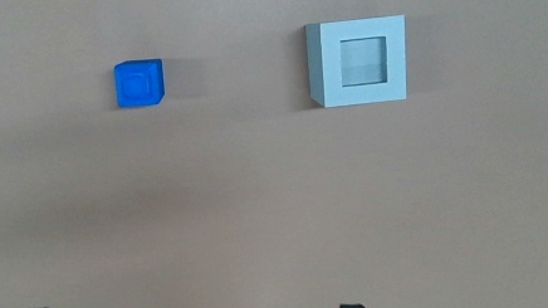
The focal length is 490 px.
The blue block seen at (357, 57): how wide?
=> 10.8 centimetres
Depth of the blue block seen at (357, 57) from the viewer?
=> 53.4 centimetres
